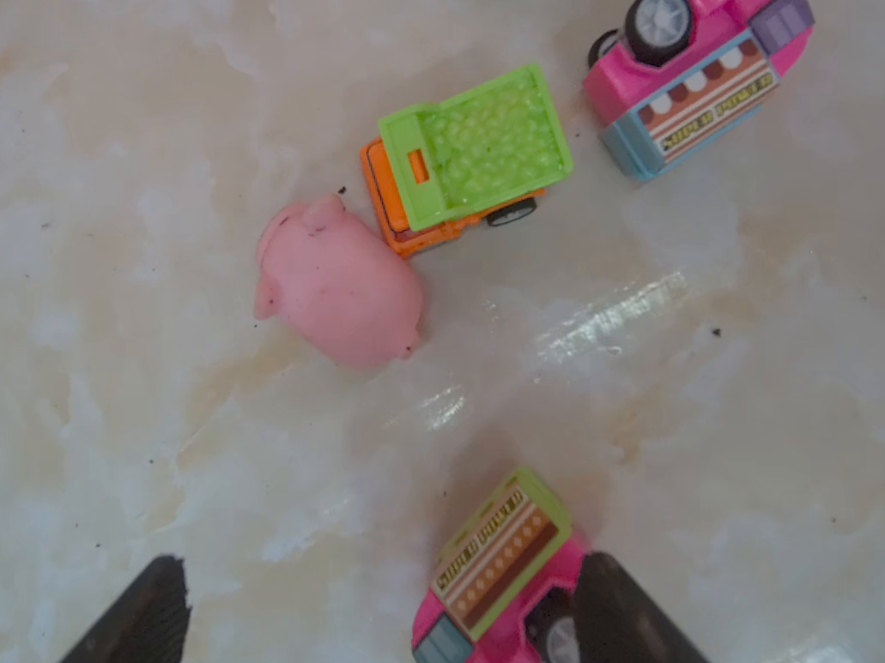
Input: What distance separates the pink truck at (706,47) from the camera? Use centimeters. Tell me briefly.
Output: 12.4 cm, roughly.
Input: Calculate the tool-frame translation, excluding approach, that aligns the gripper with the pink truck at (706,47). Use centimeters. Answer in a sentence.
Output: Move the gripper 7.2 cm right and 6.9 cm up.
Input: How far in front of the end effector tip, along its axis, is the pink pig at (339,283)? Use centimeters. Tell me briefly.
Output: 5.5 cm forward.
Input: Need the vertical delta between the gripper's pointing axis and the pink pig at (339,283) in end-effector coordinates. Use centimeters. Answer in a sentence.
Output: Jog 2.2 cm up.
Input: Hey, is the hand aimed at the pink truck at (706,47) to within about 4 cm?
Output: No.
